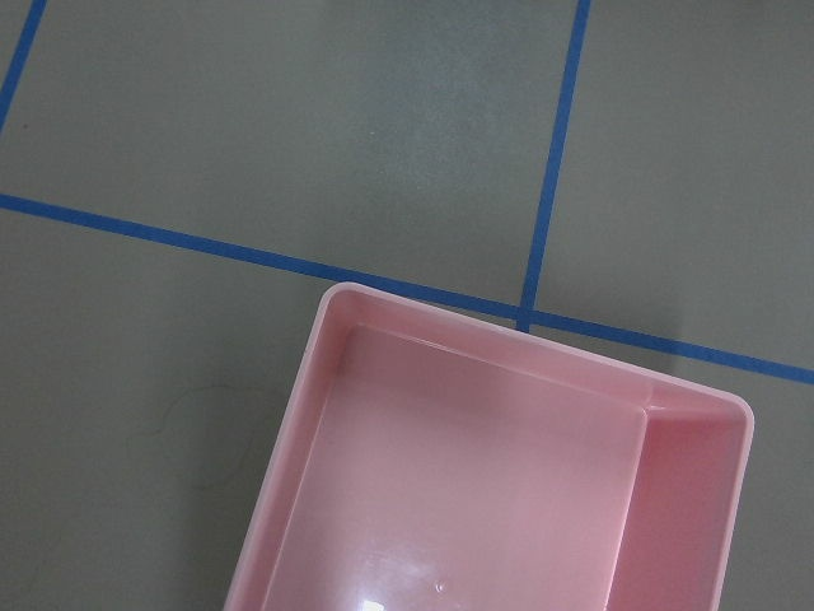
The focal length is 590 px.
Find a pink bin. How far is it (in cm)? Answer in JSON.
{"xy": [467, 465], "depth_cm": 40.6}
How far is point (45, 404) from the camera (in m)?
0.401
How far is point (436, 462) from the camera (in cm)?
40.6
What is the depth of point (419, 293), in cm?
42.4
